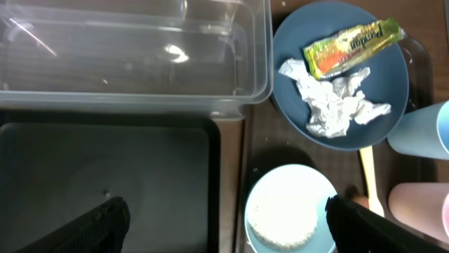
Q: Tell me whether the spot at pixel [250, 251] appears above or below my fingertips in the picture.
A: The spot at pixel [250, 251] appears below the fingertips in the picture.
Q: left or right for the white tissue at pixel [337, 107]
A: Easy: right.
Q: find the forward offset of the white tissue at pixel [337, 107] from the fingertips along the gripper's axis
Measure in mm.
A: Estimated 214 mm.
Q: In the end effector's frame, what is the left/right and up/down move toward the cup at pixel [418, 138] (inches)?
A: The gripper should go 9.7 in right and 2.7 in down.
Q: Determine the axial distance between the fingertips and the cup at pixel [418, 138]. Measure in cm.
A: The cup at pixel [418, 138] is 18.3 cm ahead.
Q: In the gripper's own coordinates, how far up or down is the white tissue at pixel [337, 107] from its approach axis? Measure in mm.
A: It's 39 mm down.
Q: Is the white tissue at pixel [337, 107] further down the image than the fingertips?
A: No.
